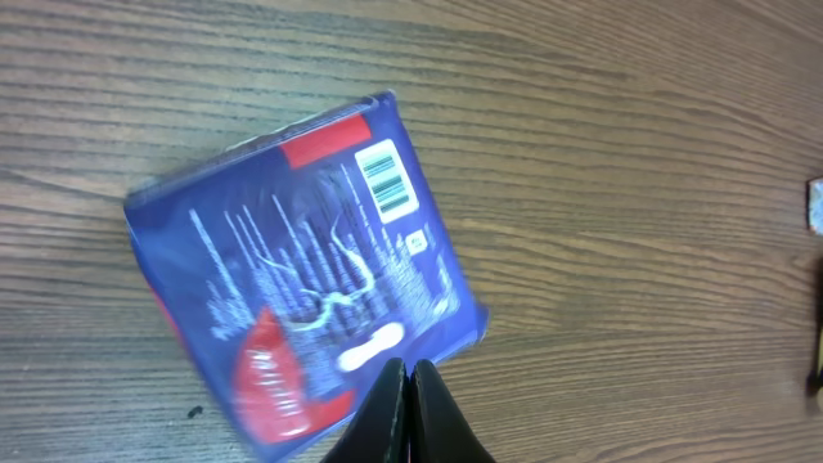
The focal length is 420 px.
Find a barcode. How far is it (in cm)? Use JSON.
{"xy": [381, 167], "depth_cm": 18.0}
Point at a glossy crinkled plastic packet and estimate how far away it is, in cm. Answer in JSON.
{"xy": [296, 252], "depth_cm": 16.8}
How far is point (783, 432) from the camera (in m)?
0.407
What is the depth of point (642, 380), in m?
0.329
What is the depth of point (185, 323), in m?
0.156
